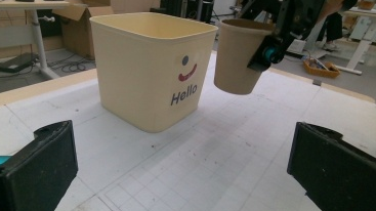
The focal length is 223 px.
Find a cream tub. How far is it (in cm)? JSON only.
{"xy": [155, 66], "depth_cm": 28.6}
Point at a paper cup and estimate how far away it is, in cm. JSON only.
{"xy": [239, 56], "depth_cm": 27.0}
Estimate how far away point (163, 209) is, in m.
0.237
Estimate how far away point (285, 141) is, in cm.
36.6
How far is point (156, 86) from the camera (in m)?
0.302
